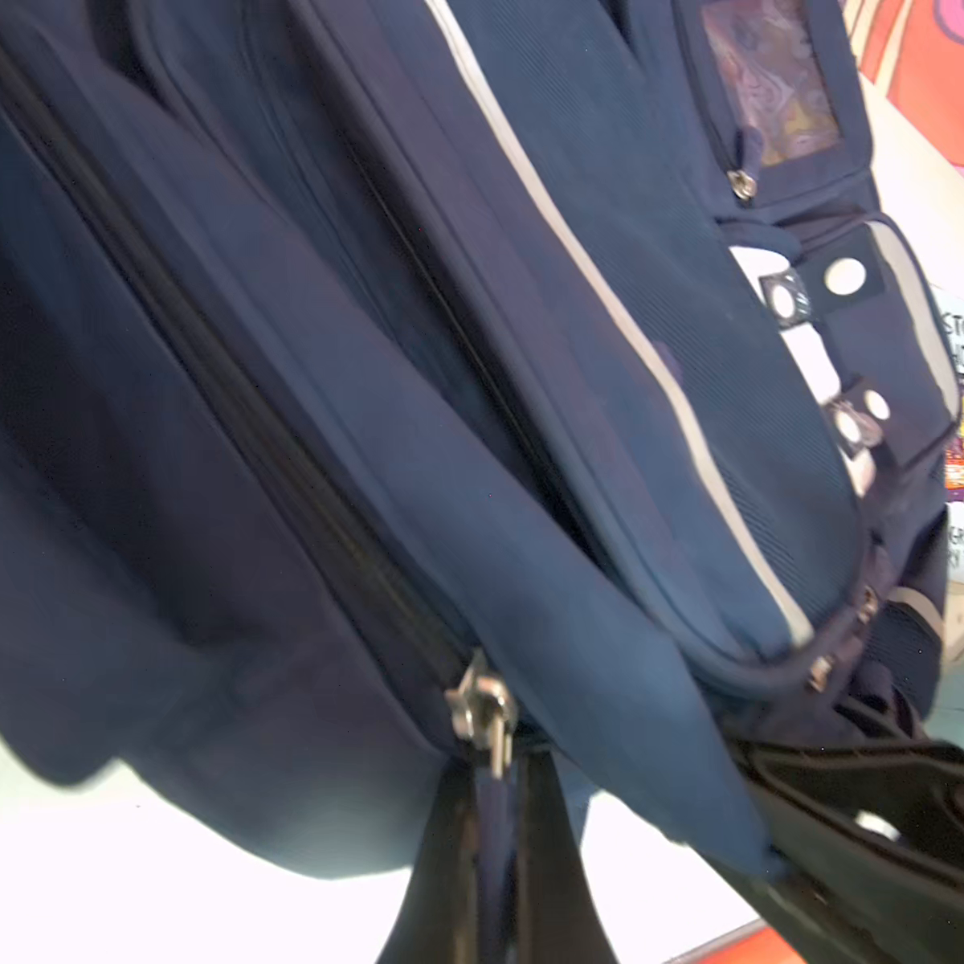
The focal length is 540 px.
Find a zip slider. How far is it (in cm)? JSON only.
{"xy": [484, 711], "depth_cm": 8.7}
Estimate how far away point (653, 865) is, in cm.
24.2
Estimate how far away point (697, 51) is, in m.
0.200
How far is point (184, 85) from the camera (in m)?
0.094
